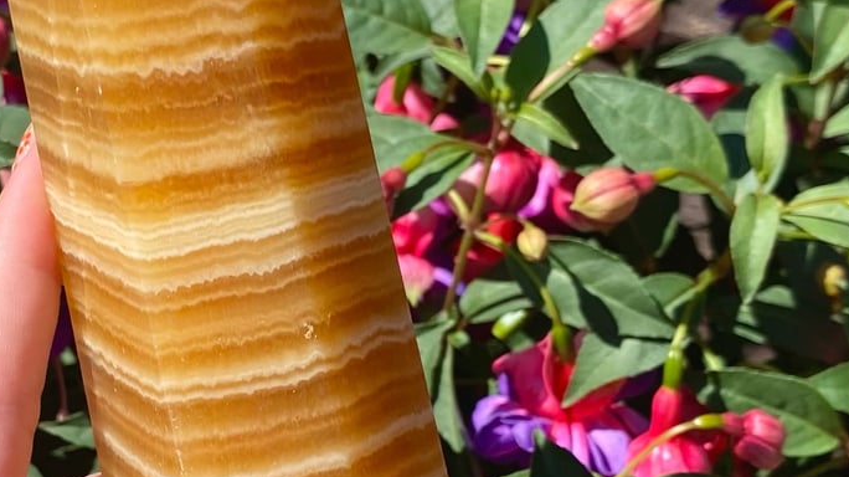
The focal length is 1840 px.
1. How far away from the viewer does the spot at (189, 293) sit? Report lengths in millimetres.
The spot at (189, 293) has a depth from the camera of 315mm.
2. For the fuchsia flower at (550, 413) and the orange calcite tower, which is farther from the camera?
Checking the fuchsia flower at (550, 413) against the orange calcite tower, the farther from the camera turns out to be the fuchsia flower.
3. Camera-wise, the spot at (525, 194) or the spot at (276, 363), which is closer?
Comparing the spot at (525, 194) and the spot at (276, 363), the smaller distance from the camera belongs to the spot at (276, 363).
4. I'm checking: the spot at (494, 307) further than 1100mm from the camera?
Nope.
